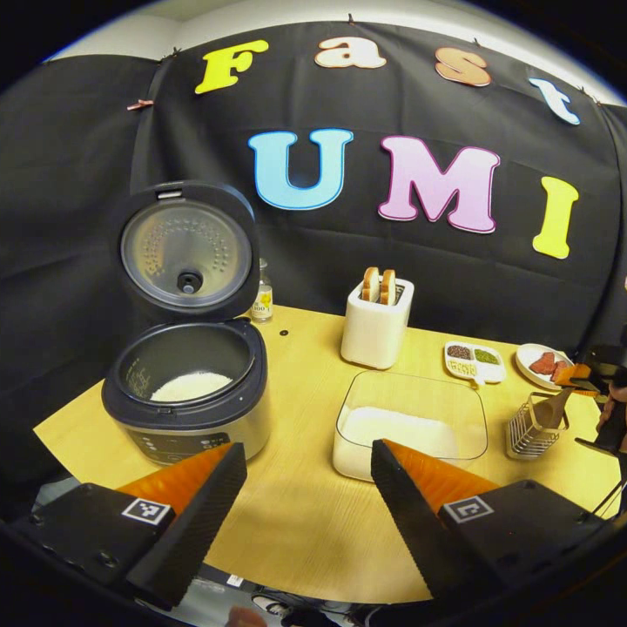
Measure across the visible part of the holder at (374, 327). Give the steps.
Actual span: about 13.0 cm
Opposite edges: (344, 315), (406, 327)
Span in the image = sqrt((406 - 344)^2 + (327 - 315)^2) = 63 px
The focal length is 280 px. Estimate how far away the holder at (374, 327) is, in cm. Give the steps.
Depth = focal length * actual span / span in the image = 280 * 13.0 / 63 = 57.8 cm
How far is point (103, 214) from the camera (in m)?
0.75
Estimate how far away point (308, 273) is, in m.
0.88
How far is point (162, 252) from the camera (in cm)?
37.7
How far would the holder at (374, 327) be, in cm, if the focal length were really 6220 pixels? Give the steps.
Depth = focal length * actual span / span in the image = 6220 * 13.0 / 63 = 1283.5 cm
